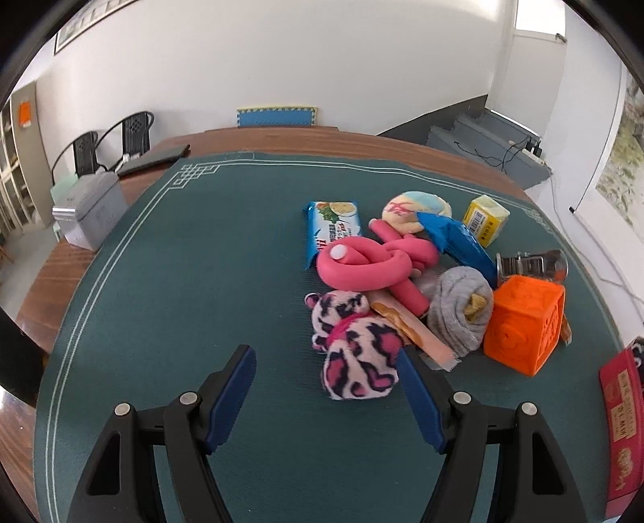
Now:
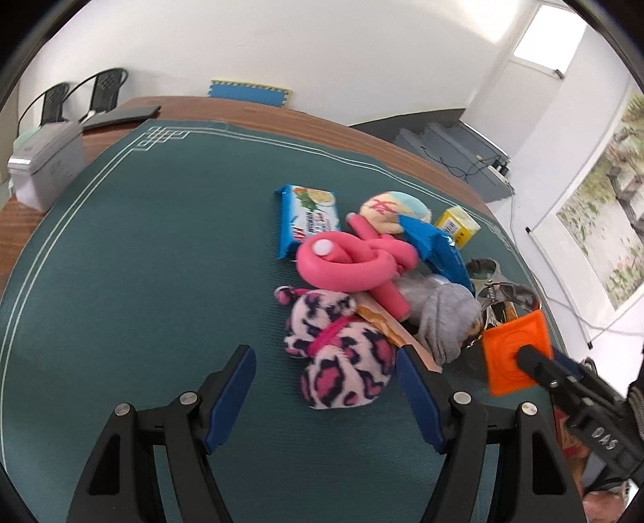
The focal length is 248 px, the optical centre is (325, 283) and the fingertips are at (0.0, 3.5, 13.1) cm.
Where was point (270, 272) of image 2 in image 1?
[299, 283]
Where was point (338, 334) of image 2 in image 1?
[347, 329]
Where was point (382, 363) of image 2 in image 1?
[386, 355]
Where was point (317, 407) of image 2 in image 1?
[333, 397]
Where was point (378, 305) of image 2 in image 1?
[396, 302]
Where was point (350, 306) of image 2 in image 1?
[361, 303]
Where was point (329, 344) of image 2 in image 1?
[338, 339]
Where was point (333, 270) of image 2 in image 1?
[348, 271]
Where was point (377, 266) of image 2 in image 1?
[391, 264]
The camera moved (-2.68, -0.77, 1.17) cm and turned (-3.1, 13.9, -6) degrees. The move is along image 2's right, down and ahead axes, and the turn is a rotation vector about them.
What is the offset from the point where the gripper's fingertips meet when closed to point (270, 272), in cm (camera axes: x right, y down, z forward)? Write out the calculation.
In image 1: (299, 283)
Lens distortion: small
Corrected for the turn = (299, 283) rotated by (3.1, -13.9, 6) degrees = (236, 263)
Shift in x = 236 - 270 = -34 px
Pixels from centre = 236 - 325 = -89 px
Depth = (focal length * move right - pixels from centre * move ahead) / shift = (248 * (-2.68) - (-89) * 1.17) / (-34) = (-664.64 - (-104.13)) / (-34) = -560.51 / (-34) = 16.5 cm
Right of the camera = (x - centre x) * depth / focal length = (270 - 325) * 16.5 / 248 = -3.7 cm
Down from the camera = (y - centre y) * depth / focal length = (272 - 283) * 16.5 / 248 = -0.7 cm
From the fingertips = (right, down, depth) - fingertips = (-3.7, -0.7, 16.5) - (0.0, 3.5, 13.1) = (-3.7, -4.2, 3.4) cm
Between the fingers? no
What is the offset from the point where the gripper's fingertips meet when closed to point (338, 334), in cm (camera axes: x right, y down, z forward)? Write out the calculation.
In image 1: (347, 329)
Lens distortion: small
Corrected for the turn = (347, 329) rotated by (3.1, -13.9, 6) degrees = (282, 314)
Shift in x = 282 - 338 = -56 px
Pixels from centre = 282 - 325 = -43 px
Depth = (focal length * move right - pixels from centre * move ahead) / shift = (248 * (-2.68) - (-43) * 1.17) / (-56) = (-664.64 - (-50.31)) / (-56) = -614.33 / (-56) = 11.0 cm
Right of the camera = (x - centre x) * depth / focal length = (338 - 325) * 11.0 / 248 = 0.6 cm
Down from the camera = (y - centre y) * depth / focal length = (334 - 283) * 11.0 / 248 = 2.3 cm
From the fingertips = (right, down, depth) - fingertips = (0.6, 2.3, 11.0) - (0.0, 3.5, 13.1) = (0.6, -1.2, -2.1) cm
Between the fingers? maybe
